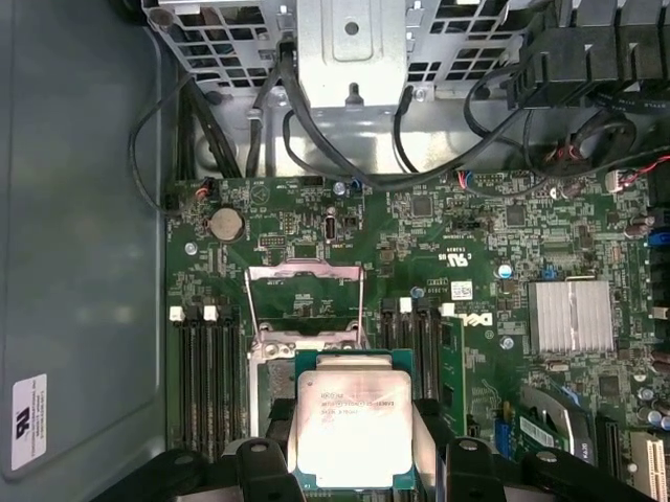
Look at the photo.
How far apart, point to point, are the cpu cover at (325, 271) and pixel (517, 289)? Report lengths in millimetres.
around 119 millimetres
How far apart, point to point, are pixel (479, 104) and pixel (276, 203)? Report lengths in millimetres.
around 152 millimetres
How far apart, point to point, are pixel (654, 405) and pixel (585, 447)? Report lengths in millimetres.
around 106 millimetres
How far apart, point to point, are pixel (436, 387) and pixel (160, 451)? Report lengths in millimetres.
around 170 millimetres
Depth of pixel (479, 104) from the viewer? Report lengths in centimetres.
around 27.8 centimetres
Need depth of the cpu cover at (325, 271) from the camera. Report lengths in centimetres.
around 25.4 centimetres
